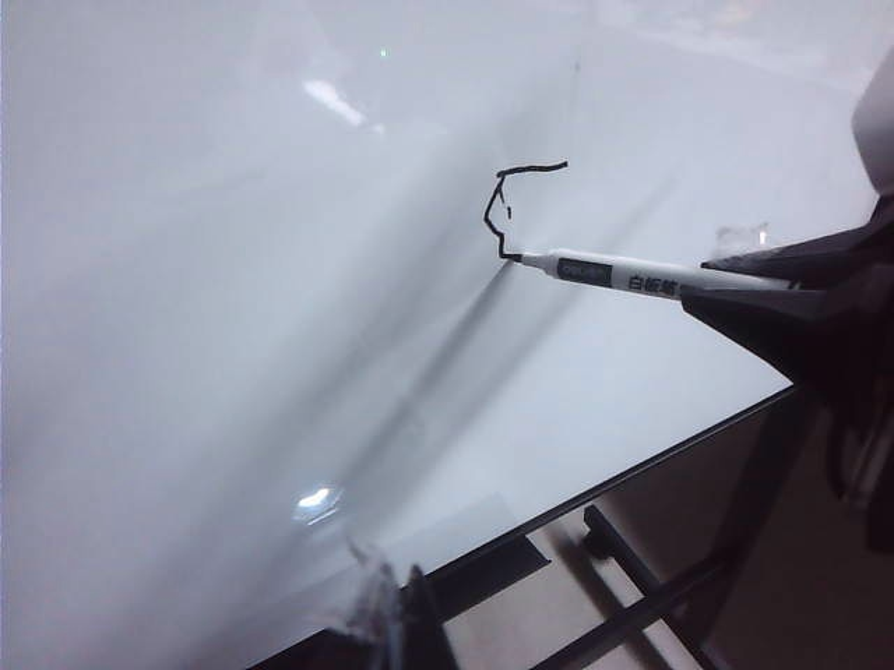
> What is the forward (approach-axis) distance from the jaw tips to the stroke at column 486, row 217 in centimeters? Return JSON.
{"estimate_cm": 22.9}
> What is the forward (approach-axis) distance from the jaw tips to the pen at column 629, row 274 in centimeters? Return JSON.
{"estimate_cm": 19.4}
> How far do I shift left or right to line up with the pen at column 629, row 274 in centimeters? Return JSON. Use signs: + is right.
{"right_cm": 8.2}
